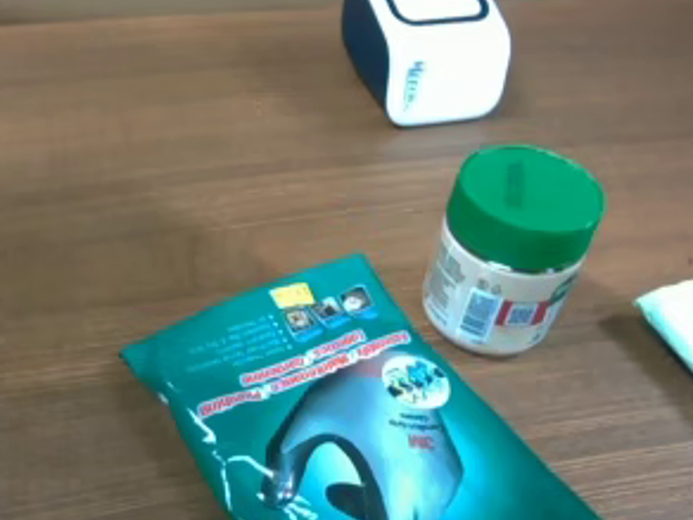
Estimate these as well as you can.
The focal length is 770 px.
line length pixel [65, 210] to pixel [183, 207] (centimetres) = 7.0
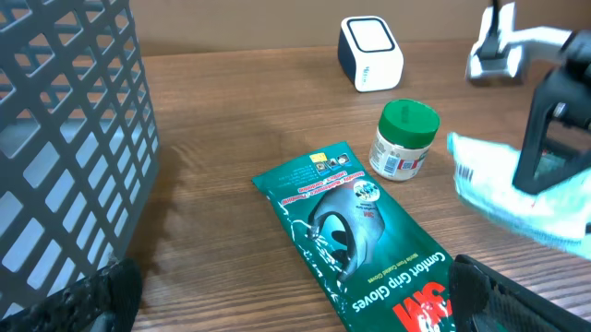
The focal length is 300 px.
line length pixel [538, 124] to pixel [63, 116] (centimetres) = 31.2
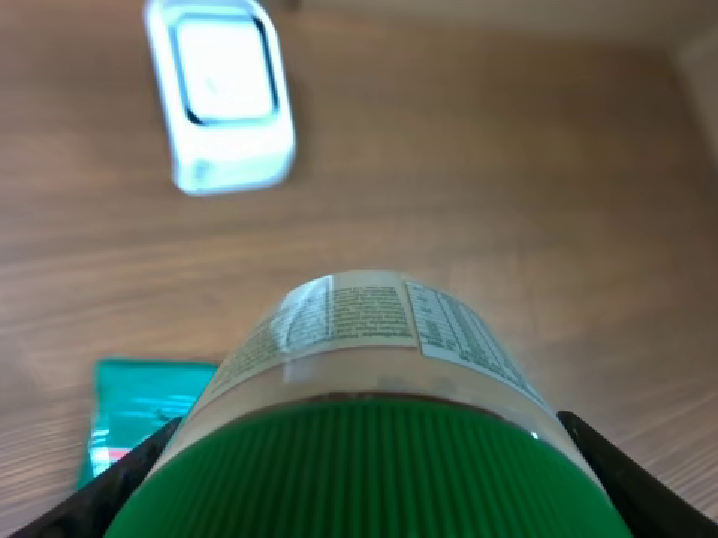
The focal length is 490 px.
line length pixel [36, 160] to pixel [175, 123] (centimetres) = 11.3
